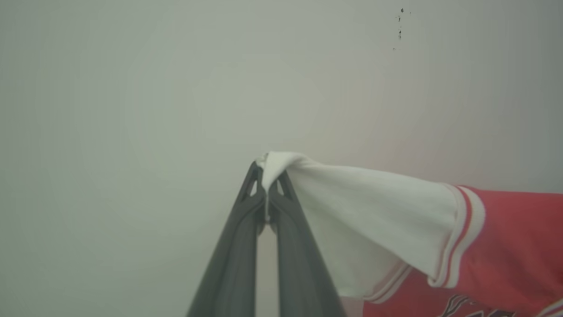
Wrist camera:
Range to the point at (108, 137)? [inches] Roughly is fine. That's 12 in.
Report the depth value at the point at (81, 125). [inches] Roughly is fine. Estimated at 11 in.
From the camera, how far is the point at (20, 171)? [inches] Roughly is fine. Somewhere near 11 in.
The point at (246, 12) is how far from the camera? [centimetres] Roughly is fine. The depth is 29 cm.
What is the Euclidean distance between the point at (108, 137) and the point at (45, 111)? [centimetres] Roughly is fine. 8 cm or so.
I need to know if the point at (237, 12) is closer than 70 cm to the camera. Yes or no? yes
